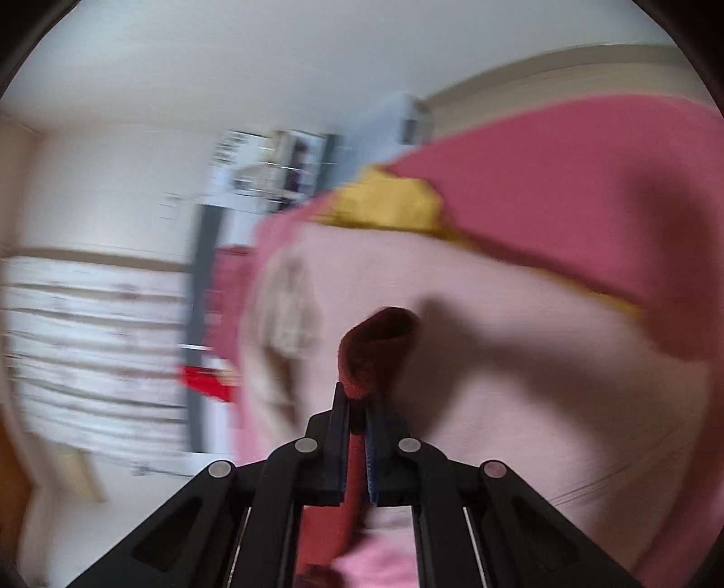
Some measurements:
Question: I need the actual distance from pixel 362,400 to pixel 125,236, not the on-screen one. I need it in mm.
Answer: 2072

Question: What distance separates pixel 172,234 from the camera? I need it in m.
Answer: 1.504

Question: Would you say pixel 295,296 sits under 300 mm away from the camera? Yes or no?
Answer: no

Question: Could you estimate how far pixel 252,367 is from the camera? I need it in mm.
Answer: 397

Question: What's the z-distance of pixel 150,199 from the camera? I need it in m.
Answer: 1.385

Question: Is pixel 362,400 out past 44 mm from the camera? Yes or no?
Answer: yes

